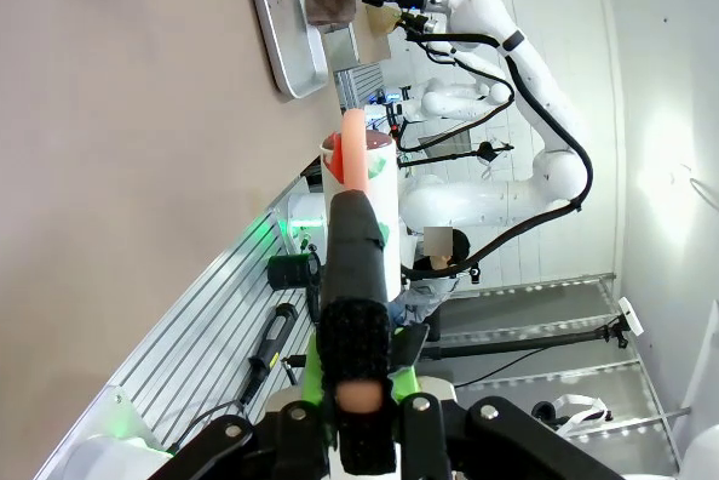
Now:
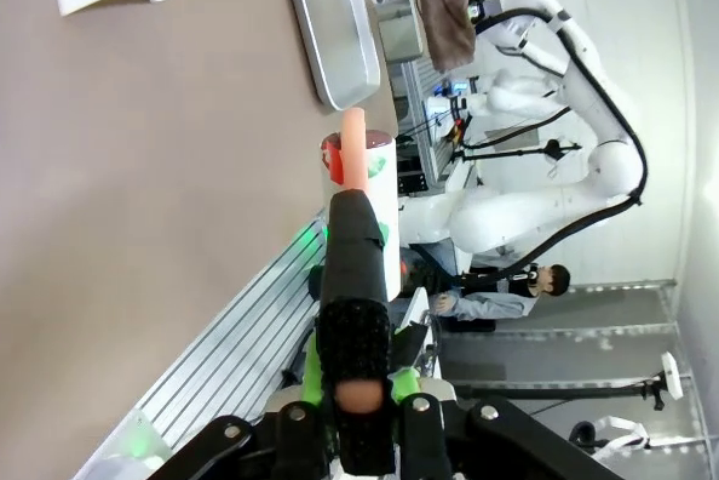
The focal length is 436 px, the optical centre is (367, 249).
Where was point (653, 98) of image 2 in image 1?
[581, 99]
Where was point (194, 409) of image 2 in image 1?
[170, 390]
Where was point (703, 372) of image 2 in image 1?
[651, 356]
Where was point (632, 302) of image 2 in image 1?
[573, 297]
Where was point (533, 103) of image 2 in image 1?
[466, 105]
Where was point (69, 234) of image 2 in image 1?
[67, 178]
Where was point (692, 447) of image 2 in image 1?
[650, 427]
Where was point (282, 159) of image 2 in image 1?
[248, 138]
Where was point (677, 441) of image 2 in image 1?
[634, 423]
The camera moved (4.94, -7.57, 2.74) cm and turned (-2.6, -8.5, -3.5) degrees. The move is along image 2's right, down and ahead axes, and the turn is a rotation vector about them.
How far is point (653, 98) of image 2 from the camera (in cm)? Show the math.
Same point in image 1: (581, 99)
Lens distortion: too large to triangulate
Estimated depth: about 325.8 cm
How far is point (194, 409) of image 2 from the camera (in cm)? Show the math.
Same point in image 1: (170, 390)
Lens distortion: too large to triangulate
Estimated depth: about 60.3 cm
